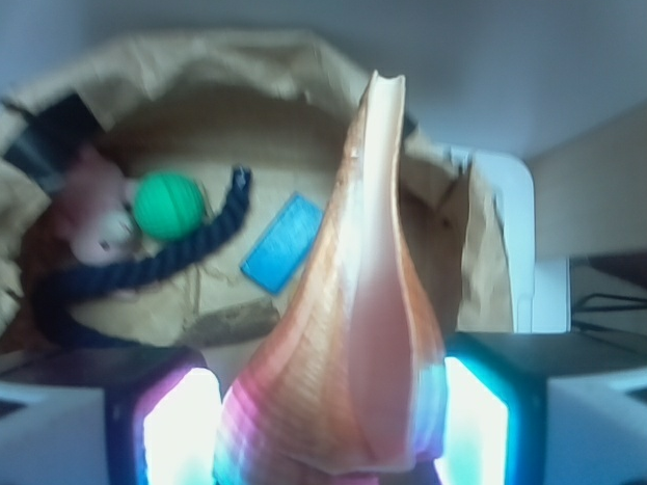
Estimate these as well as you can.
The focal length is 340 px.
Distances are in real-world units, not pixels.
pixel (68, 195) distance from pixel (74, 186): 0.6 cm
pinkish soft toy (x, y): (98, 207)
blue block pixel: (285, 259)
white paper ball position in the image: not in the image
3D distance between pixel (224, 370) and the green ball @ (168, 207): 10.5 cm
